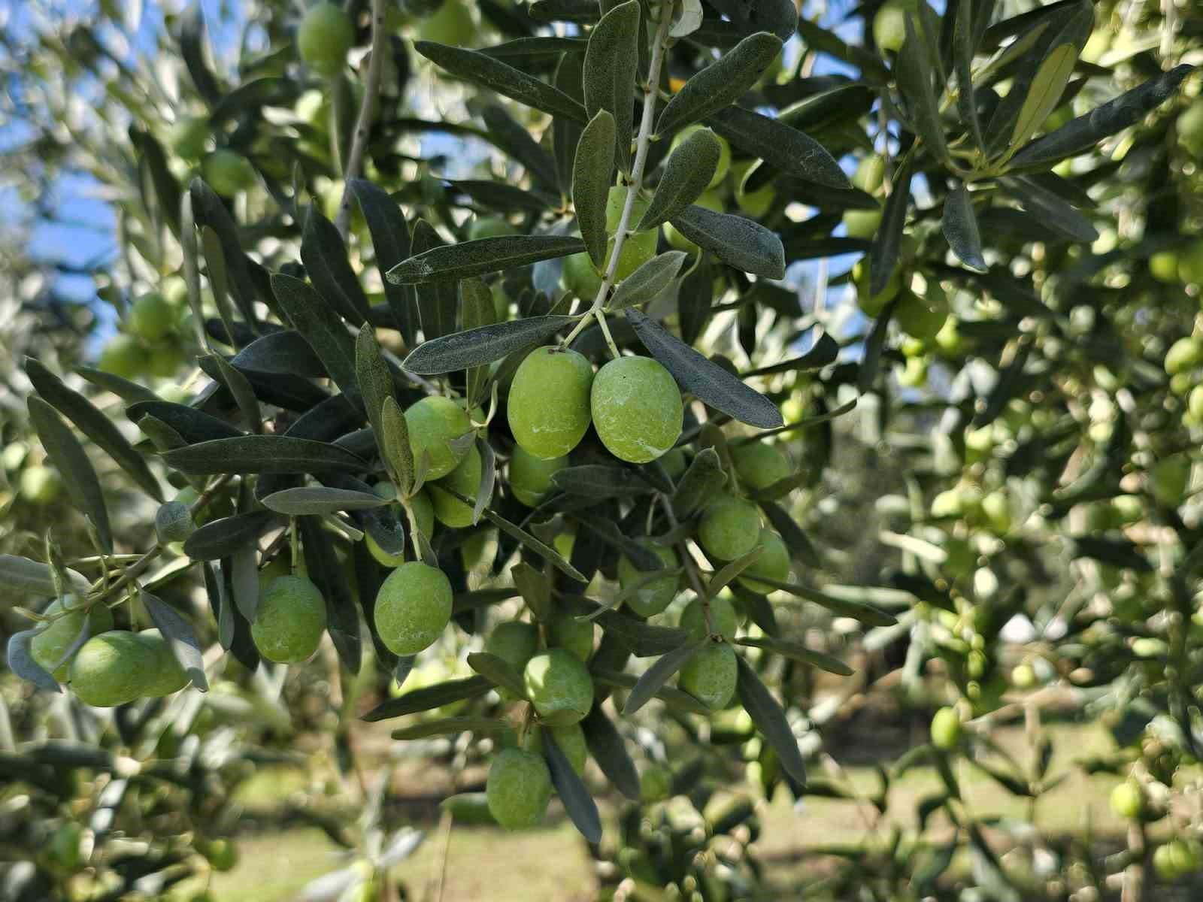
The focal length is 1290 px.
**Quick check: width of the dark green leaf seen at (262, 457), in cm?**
Maybe 0.9 centimetres.

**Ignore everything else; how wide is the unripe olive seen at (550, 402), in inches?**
Around 0.7 inches, I'd say.

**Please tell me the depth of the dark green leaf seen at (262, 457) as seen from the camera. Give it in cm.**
Roughly 32.0 centimetres from the viewpoint.

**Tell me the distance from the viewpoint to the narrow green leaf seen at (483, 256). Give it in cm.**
The depth is 30.4 centimetres.

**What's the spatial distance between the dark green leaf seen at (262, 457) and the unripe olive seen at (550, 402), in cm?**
The distance is about 7.9 centimetres.

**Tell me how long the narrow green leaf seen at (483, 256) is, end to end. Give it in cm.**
Around 4.6 centimetres, longest side.

